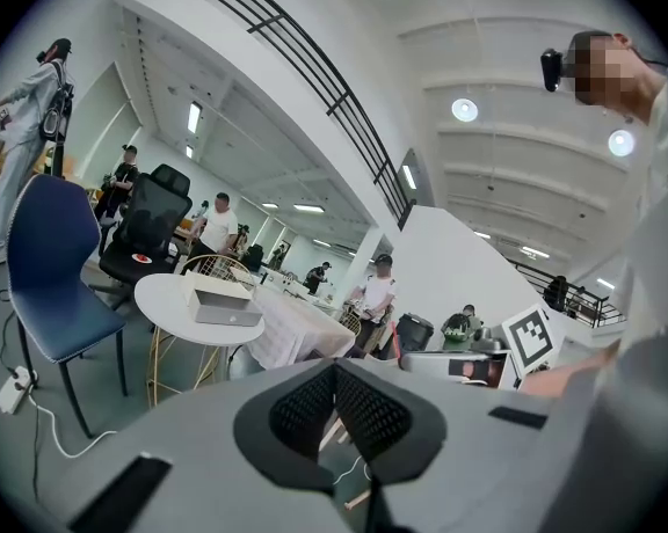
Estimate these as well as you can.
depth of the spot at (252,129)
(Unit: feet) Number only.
8.0
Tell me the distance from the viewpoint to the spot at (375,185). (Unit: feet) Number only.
9.8
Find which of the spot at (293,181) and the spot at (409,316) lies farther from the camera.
spot at (293,181)
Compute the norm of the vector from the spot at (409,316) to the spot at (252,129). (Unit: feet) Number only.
13.7
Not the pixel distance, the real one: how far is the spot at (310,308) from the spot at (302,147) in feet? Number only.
8.4
